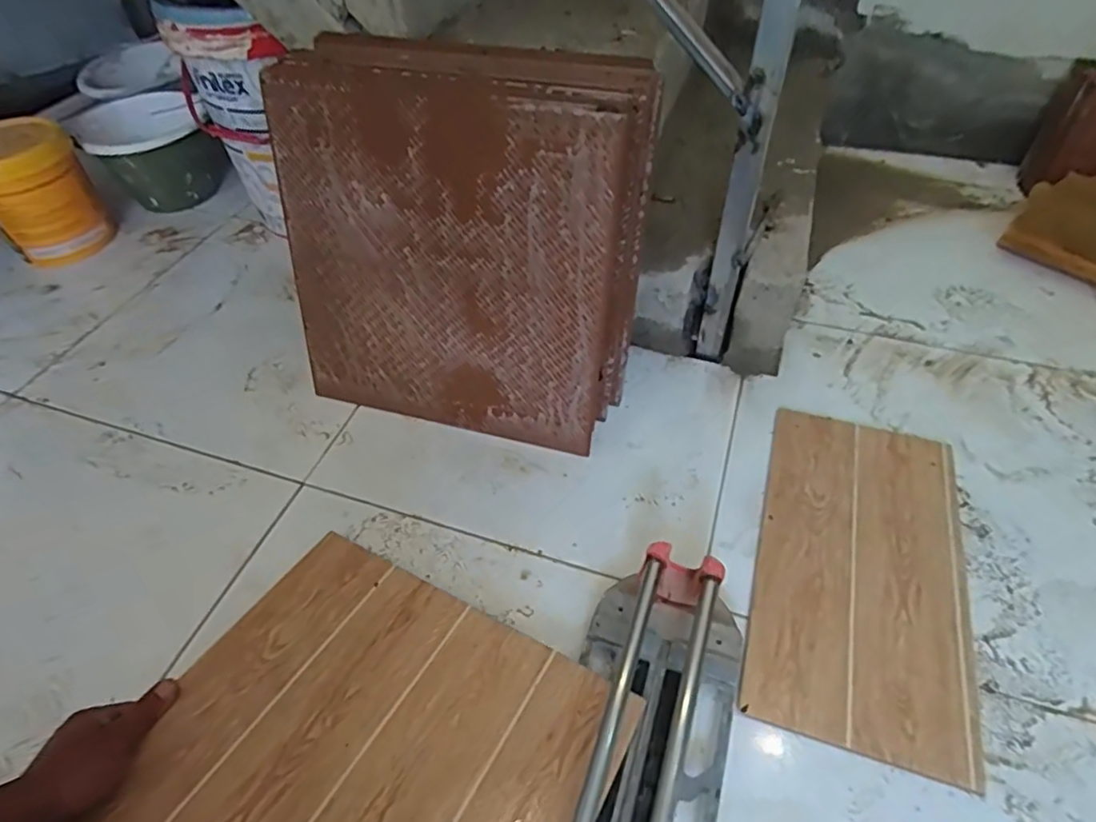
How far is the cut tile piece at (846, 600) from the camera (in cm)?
67.2
